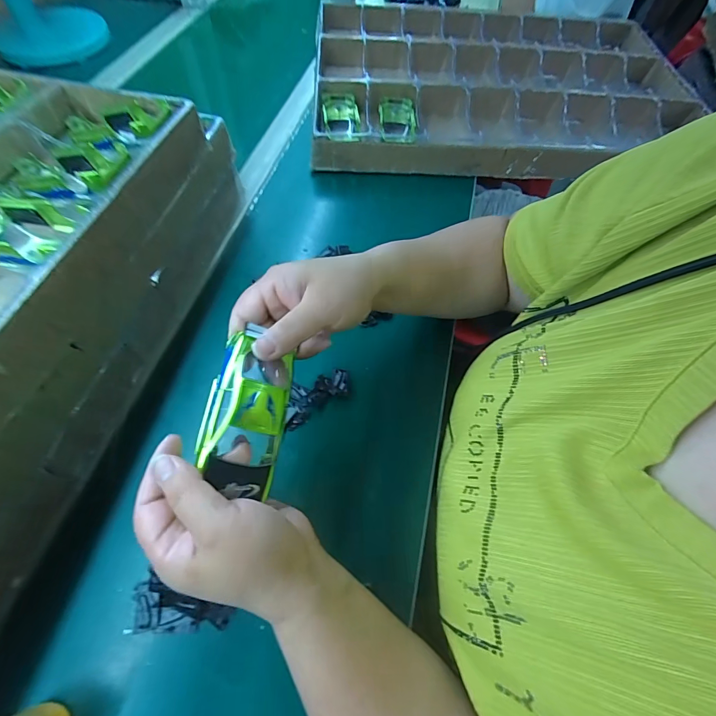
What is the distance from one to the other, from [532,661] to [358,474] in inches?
7.77

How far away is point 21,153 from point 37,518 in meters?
0.339

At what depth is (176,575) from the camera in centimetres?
22.1

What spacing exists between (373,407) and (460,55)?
63.5 cm

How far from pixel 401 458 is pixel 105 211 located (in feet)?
1.095

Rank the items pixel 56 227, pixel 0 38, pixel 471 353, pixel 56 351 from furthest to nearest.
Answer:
pixel 0 38, pixel 471 353, pixel 56 227, pixel 56 351

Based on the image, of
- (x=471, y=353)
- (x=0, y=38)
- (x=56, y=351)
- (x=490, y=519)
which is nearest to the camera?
(x=490, y=519)

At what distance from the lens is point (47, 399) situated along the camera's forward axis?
0.282 m

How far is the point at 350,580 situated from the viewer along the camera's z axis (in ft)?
0.864

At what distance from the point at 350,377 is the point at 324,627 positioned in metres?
0.226

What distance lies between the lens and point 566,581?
19.8 centimetres

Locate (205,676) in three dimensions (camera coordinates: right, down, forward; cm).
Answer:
(-11.1, 23.1, 28.2)

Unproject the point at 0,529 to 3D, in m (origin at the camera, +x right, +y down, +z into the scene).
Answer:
(-0.254, 0.122, 0.270)

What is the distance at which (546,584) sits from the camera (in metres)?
0.203

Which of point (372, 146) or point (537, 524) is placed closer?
point (537, 524)

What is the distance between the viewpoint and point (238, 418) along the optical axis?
9.85 inches

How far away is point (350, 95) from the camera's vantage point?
1.949 ft

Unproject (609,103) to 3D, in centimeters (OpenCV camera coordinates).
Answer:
(39.5, -40.1, 59.6)

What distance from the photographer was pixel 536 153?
54.2 cm

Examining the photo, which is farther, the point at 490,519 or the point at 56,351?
the point at 56,351

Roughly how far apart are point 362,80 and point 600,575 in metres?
0.684

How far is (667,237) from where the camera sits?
21.9 centimetres
